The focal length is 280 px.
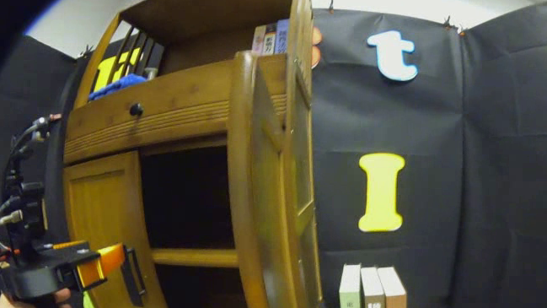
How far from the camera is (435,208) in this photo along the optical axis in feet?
3.012

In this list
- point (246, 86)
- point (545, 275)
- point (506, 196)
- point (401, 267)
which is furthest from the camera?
point (401, 267)

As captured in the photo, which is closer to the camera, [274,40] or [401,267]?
[274,40]

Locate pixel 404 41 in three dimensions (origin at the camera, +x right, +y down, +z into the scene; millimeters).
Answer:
(523, -609, 1031)

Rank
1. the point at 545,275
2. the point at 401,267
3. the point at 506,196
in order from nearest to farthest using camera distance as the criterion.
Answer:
the point at 545,275 < the point at 506,196 < the point at 401,267

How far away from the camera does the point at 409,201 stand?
0.935 metres

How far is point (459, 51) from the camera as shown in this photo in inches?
40.06

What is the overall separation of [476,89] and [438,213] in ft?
2.154

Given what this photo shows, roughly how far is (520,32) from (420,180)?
2.856 ft

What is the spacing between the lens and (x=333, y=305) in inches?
36.25

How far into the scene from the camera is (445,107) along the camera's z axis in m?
0.979

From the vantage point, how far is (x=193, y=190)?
2.871 feet

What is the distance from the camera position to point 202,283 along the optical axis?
0.844 meters

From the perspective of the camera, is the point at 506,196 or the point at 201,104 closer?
the point at 201,104

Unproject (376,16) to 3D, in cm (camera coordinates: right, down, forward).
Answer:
(40.8, -77.9, 108.9)

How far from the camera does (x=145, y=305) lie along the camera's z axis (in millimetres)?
455

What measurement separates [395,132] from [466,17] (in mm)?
973

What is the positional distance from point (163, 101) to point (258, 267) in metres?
0.455

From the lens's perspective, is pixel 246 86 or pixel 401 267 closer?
pixel 246 86

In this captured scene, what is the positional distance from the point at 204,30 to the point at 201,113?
662 mm

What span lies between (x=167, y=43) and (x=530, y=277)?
5.473 feet

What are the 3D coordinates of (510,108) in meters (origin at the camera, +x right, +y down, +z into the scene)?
(0.833, -0.254, 0.707)

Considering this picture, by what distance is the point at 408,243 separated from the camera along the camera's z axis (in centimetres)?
91.2
